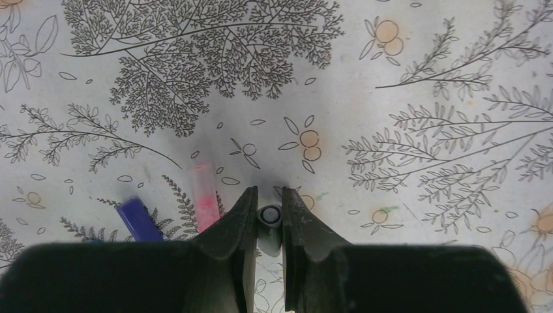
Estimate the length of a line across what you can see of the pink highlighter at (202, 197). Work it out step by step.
Physical size: about 1.1 cm
Edges: (194, 198), (215, 196)
Size in the image = sqrt((215 - 194)^2 + (198 - 196)^2) = 21 px
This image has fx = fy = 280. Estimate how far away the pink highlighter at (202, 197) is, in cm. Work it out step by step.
Depth = focal length * physical size / size in the image = 280 * 1.1 / 21 = 14.7 cm
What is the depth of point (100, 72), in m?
0.141
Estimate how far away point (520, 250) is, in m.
0.155
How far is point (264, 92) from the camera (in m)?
0.139
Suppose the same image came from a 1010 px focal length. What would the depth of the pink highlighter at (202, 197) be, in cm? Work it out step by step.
Depth = focal length * physical size / size in the image = 1010 * 1.1 / 21 = 52.9 cm
